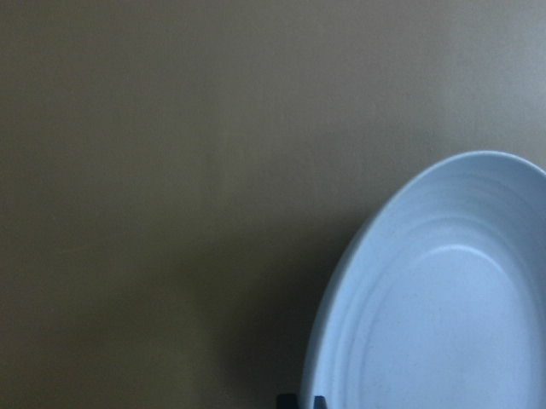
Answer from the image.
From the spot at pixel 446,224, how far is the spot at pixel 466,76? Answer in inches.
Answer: 3.5in
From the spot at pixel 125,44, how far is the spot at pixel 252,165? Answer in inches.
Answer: 3.0in
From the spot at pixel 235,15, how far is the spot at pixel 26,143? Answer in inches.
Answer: 4.2in
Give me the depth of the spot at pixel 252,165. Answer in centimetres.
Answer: 18.8cm
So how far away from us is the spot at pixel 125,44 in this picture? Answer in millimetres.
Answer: 173mm
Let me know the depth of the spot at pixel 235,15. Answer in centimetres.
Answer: 18.7cm
